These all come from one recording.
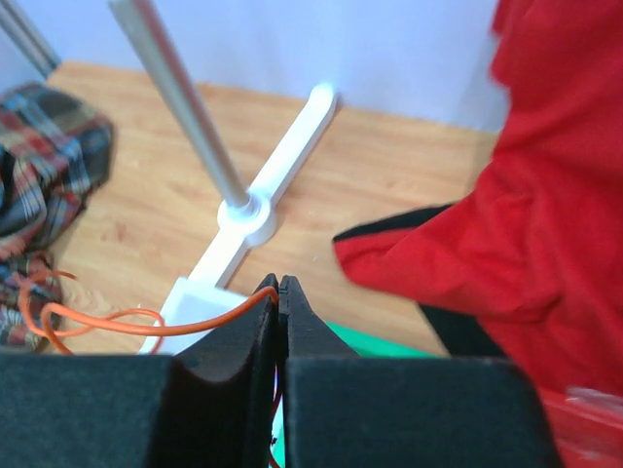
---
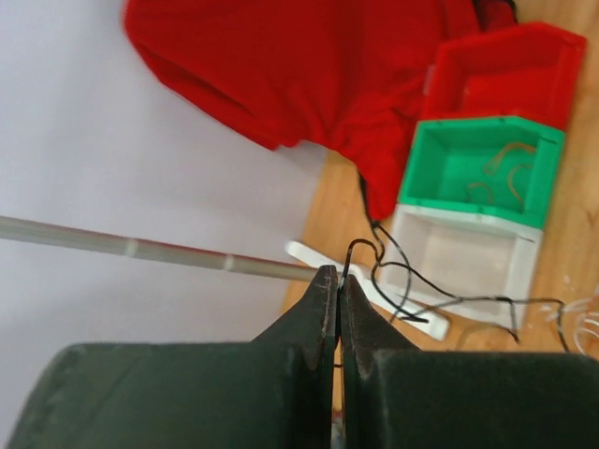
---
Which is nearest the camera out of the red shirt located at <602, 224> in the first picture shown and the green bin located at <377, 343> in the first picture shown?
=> The green bin.
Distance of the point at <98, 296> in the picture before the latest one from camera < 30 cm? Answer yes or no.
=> No.
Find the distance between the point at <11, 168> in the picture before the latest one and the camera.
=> 45.5 cm.
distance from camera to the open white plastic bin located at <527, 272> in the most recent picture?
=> 44.3 cm.
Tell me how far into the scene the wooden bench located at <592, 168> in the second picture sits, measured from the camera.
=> 44.1 cm.
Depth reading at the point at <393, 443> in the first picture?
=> 3.1 cm.
